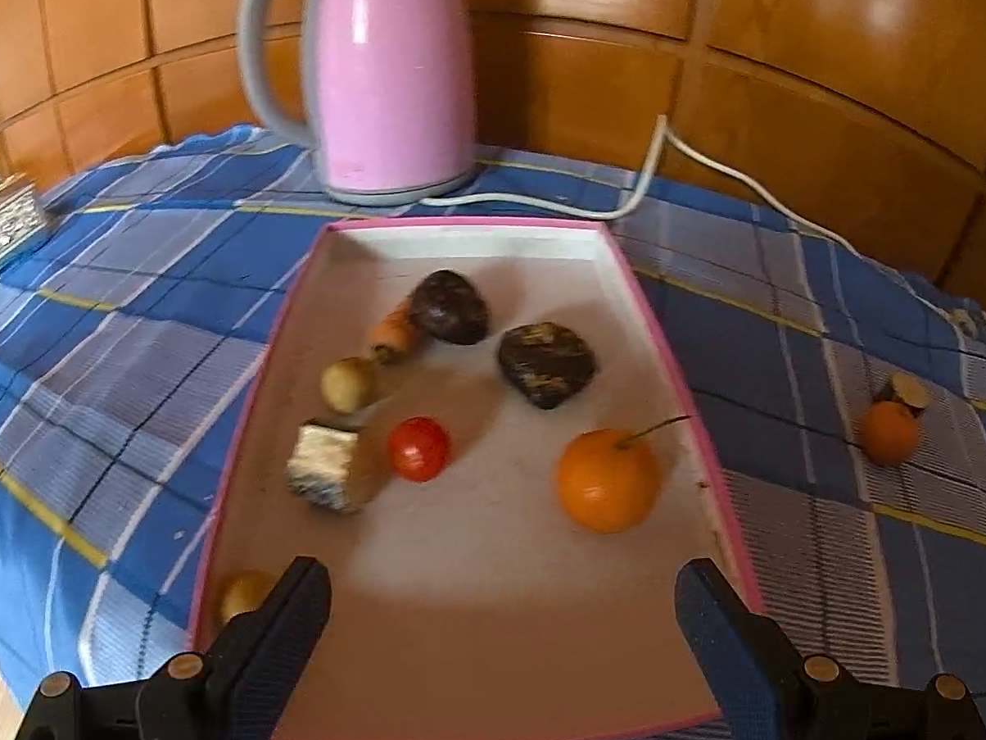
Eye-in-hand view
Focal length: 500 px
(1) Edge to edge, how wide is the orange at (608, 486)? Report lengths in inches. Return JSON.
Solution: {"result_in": 1.5}
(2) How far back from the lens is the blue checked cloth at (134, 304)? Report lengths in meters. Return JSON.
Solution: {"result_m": 0.292}
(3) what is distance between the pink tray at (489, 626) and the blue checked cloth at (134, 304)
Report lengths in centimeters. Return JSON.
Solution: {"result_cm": 33.5}
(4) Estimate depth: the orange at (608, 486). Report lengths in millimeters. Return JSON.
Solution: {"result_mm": 172}
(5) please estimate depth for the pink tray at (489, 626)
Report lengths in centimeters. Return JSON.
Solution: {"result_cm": 16.4}
